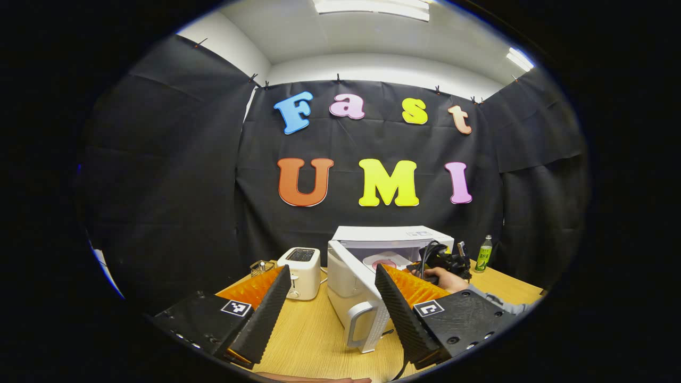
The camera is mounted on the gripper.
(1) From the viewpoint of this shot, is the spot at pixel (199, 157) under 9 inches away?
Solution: No
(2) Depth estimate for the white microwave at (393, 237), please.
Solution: About 19.5 inches
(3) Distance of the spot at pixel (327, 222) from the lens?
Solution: About 32.6 inches
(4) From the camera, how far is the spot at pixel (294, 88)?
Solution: About 35.7 inches
